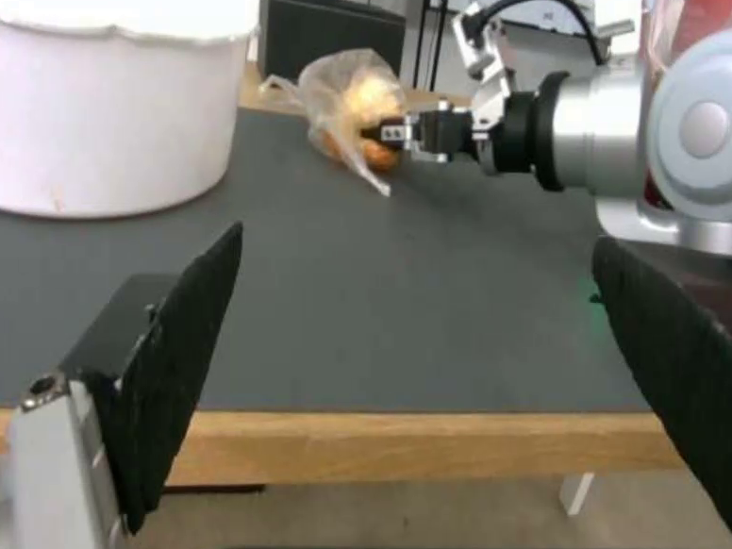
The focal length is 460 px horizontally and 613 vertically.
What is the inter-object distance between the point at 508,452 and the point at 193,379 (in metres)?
0.165

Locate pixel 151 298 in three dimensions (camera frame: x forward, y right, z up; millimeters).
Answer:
(95, -44, -4)

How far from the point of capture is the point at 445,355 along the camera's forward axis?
0.795ft

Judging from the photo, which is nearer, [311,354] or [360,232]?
[311,354]

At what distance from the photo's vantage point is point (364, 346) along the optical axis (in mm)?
236

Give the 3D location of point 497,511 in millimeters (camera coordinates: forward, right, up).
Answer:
(1322, 383, -515)

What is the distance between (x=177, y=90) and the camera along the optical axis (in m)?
0.268

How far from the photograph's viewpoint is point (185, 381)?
10.1cm

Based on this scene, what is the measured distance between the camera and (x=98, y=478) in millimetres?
75

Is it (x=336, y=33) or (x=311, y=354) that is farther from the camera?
(x=336, y=33)

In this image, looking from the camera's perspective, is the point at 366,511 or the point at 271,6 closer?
the point at 271,6

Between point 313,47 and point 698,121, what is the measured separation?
1.674 feet

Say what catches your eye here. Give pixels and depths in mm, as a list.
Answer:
- tan bun (350, 106): 408 mm

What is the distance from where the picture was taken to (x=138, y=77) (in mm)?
250

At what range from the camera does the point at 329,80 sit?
16.31 inches

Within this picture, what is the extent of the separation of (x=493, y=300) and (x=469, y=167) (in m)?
0.220

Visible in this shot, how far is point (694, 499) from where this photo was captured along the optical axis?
56.38 inches

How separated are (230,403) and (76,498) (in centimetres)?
13.4
